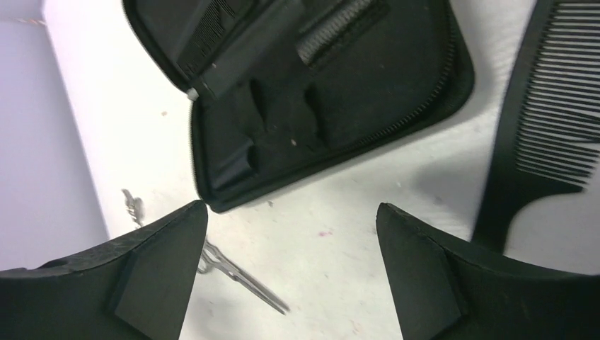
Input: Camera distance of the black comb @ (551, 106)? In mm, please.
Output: 118 millimetres.
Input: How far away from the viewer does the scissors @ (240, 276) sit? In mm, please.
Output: 302 millimetres.
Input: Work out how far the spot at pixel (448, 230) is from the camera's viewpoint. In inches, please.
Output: 6.1 inches.
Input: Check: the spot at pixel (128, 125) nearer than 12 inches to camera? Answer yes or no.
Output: No.
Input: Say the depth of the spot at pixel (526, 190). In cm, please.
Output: 12.9 centimetres.
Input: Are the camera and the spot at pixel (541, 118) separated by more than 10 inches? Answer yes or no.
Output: No.
